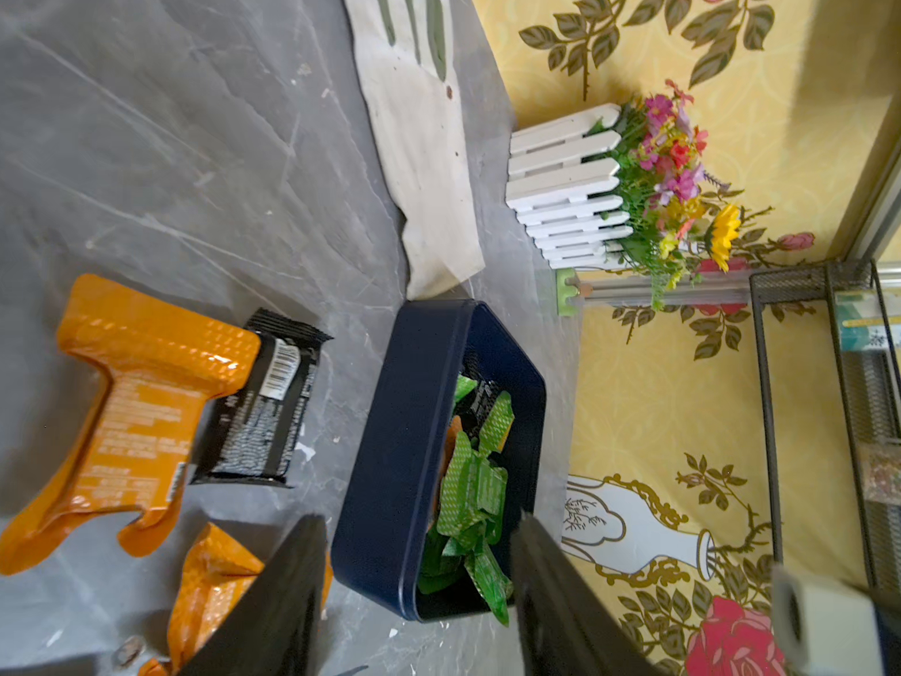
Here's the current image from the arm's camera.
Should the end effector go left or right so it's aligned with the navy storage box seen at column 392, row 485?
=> From the hand's current position, the navy storage box seen at column 392, row 485 is to the left.
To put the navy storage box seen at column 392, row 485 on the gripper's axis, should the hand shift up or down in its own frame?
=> For pointing at the navy storage box seen at column 392, row 485, the required vertical shift in gripper coordinates is down.
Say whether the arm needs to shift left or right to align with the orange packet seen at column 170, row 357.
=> To bring the tool in line with the orange packet seen at column 170, row 357, nudge it left.
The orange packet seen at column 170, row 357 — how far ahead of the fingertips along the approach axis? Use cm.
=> The approach-axis offset between the TCP and the orange packet seen at column 170, row 357 is 6.7 cm.
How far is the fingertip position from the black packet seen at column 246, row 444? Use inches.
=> The black packet seen at column 246, row 444 sits 4.2 in from the gripper's fingertips.
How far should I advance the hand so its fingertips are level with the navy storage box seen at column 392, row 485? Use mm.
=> Along the gripper's pointing direction, the navy storage box seen at column 392, row 485 lies ahead of the fingertips by 101 mm.
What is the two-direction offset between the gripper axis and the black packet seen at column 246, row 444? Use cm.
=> In the end effector's frame, pointing the fingers straight at the black packet seen at column 246, row 444 calls for a shift of 7.4 cm left and 3.6 cm down.
